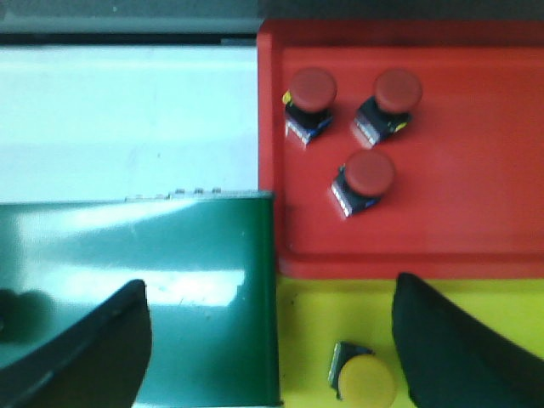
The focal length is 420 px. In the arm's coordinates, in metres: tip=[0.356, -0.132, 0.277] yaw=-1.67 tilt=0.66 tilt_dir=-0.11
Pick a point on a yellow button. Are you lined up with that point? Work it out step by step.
Yellow button: at (367, 386)
Spot straight below the gripper: (277, 317)
Offset right in the image ≈ 0.058 m
Offset up in the image ≈ -0.044 m
Image right, in the arm's axes = (cos(yaw), sin(yaw)) = (cos(-1.67), sin(-1.67)) = (-0.099, -0.995)
Image up, in the arm's axes = (-sin(yaw), cos(yaw)) = (0.995, -0.099)
Move = offset right × image right + offset up × image up = 0.058 × (-0.099, -0.995) + (-0.044) × (0.995, -0.099) = (-0.050, -0.053) m
New position = tip + move = (0.356, -0.132) + (-0.050, -0.053) = (0.306, -0.185) m
Distance to move = √((-0.050)² + (-0.053)²) = 0.073 m
Lined up (within 0.02 m)? 0.073 ≥ 0.02, so no
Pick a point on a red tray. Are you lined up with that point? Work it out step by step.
Red tray: at (461, 212)
Spot straight below the gripper: (277, 317)
Offset right in the image ≈ 0.166 m
Offset up in the image ≈ 0.087 m
Image right, in the arm's axes = (cos(yaw), sin(yaw)) = (cos(-1.67), sin(-1.67)) = (-0.099, -0.995)
Image up, in the arm's axes = (-sin(yaw), cos(yaw)) = (0.995, -0.099)
Move = offset right × image right + offset up × image up = 0.166 × (-0.099, -0.995) + 0.087 × (0.995, -0.099) = (0.070, -0.174) m
New position = tip + move = (0.356, -0.132) + (0.070, -0.174) = (0.426, -0.306) m
Distance to move = √(0.070² + (-0.174)²) = 0.188 m
Lined up (within 0.02 m)? 0.188 ≥ 0.02, so no
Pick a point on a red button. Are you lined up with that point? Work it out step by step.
Red button: at (312, 88)
Spot straight below the gripper: (277, 317)
Offset right in the image ≈ 0.031 m
Offset up in the image ≈ 0.170 m
Image right, in the arm's axes = (cos(yaw), sin(yaw)) = (cos(-1.67), sin(-1.67)) = (-0.099, -0.995)
Image up, in the arm's axes = (-sin(yaw), cos(yaw)) = (0.995, -0.099)
Move = offset right × image right + offset up × image up = 0.031 × (-0.099, -0.995) + 0.170 × (0.995, -0.099) = (0.166, -0.048) m
New position = tip + move = (0.356, -0.132) + (0.166, -0.048) = (0.522, -0.180) m
Distance to move = √(0.166² + (-0.048)²) = 0.173 m
Lined up (within 0.02 m)? 0.173 ≥ 0.02, so no
